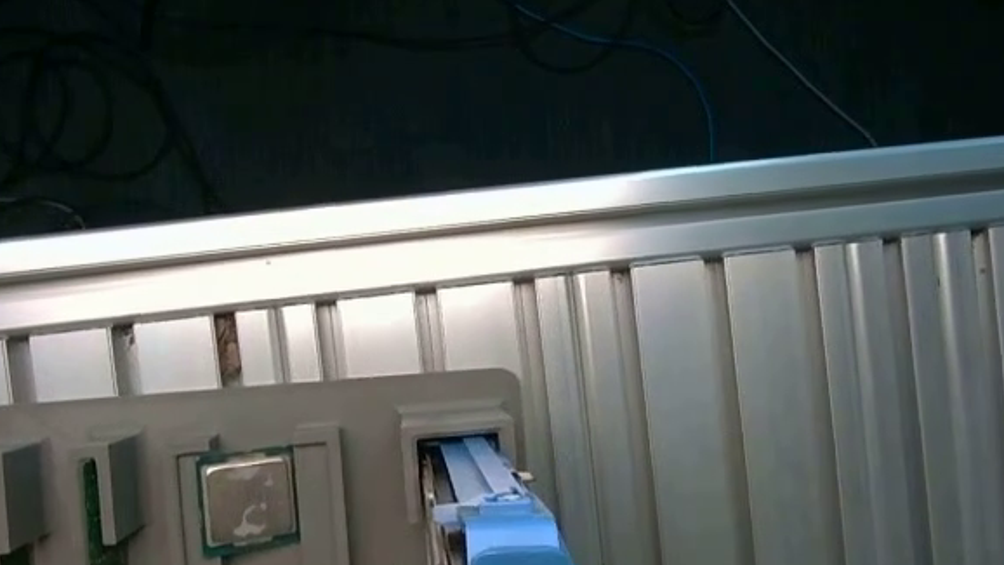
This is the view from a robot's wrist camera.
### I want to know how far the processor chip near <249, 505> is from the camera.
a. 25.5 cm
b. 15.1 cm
a

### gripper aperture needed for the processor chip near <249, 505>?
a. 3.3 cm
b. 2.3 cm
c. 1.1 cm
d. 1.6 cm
a

